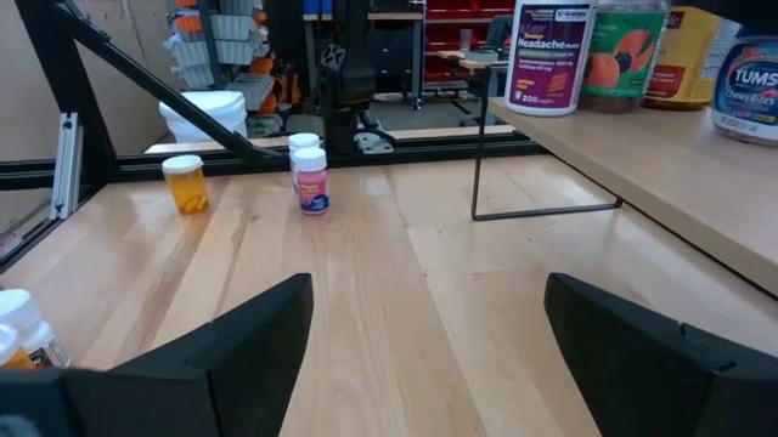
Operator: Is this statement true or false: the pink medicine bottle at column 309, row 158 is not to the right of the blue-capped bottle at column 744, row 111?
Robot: True
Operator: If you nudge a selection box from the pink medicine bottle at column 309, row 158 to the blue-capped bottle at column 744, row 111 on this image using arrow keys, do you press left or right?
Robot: Right
